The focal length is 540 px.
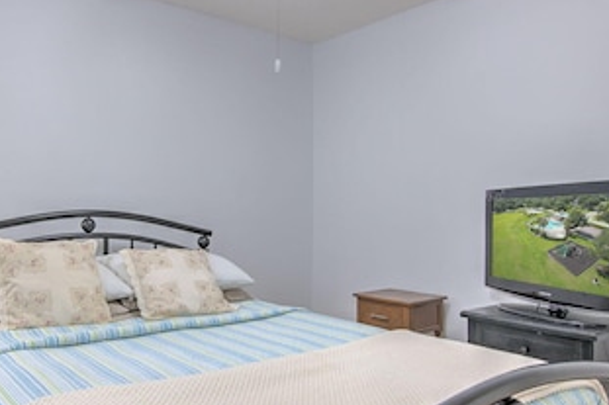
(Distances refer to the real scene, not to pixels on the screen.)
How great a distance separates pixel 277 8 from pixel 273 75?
0.56 metres

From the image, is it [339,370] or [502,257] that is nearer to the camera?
[339,370]

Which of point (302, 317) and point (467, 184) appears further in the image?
point (467, 184)

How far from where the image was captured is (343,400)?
140 centimetres

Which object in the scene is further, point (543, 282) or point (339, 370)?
point (543, 282)

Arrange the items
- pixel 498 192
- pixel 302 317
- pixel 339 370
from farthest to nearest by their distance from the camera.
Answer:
pixel 498 192
pixel 302 317
pixel 339 370

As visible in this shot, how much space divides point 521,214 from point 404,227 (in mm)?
929

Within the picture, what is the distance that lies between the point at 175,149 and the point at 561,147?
2089mm

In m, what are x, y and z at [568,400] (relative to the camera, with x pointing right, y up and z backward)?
(0.68, -0.53, -1.59)

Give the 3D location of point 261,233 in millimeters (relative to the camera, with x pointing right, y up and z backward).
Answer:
(-327, -225, -3832)

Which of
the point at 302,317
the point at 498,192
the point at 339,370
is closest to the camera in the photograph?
the point at 339,370

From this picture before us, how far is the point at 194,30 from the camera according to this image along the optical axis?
3.44m

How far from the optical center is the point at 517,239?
2827 mm

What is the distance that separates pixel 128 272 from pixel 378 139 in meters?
2.03

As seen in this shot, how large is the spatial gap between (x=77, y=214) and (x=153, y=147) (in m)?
0.68

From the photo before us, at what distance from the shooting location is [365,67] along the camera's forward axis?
390cm

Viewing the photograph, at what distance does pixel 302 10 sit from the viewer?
139 inches

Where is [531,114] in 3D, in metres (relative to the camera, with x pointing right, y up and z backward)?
(1.15, 0.45, -3.14)

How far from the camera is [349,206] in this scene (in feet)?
13.0

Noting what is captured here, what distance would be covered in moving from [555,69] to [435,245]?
1.13 m

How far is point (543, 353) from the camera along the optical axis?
98.0 inches

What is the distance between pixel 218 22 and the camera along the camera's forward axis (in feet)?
11.8

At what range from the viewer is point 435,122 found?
11.6ft
